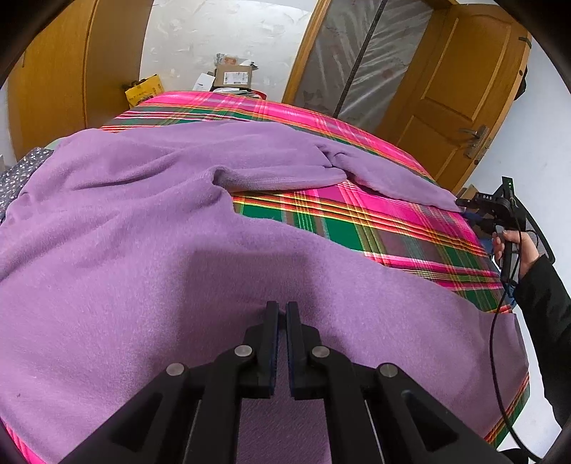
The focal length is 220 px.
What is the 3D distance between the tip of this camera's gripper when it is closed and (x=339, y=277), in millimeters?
49

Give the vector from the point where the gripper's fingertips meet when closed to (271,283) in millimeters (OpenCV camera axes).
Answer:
(-7, -14, 7)

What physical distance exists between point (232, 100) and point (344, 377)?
1.734 ft

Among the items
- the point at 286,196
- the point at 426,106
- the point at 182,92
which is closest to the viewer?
the point at 286,196

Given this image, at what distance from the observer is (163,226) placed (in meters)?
0.134

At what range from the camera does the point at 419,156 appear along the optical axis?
0.979 meters

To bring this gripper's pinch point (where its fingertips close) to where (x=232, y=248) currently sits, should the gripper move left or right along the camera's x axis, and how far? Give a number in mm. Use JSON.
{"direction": "left", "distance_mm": 34}

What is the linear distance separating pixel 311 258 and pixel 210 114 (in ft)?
1.049

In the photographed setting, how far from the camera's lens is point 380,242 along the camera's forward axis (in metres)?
0.207

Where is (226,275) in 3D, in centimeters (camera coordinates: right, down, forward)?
(-3.5, 1.6, 13.3)

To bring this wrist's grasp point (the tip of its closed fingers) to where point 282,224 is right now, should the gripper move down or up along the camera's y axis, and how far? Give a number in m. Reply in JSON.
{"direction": "up", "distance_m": 0.054}

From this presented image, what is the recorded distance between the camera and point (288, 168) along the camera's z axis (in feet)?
0.707

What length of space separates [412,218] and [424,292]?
13.8 centimetres

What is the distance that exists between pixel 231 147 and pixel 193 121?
14.0cm

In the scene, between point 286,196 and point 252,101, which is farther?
point 252,101

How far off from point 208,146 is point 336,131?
0.346 metres

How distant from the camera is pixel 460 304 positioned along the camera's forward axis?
0.167m

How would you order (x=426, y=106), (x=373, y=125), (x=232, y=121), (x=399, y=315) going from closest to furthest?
1. (x=399, y=315)
2. (x=232, y=121)
3. (x=426, y=106)
4. (x=373, y=125)

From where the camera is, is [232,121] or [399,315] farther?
[232,121]

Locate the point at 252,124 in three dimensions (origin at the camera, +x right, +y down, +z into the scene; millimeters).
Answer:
(-42, -169, 257)

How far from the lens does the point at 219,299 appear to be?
0.122 meters

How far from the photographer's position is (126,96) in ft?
2.472

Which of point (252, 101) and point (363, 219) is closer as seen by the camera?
point (363, 219)

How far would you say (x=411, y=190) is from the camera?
0.308 m

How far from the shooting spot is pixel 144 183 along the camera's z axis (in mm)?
159

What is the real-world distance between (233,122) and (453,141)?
1058mm

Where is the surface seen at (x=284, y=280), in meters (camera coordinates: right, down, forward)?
(0.001, 0.019, 0.142)
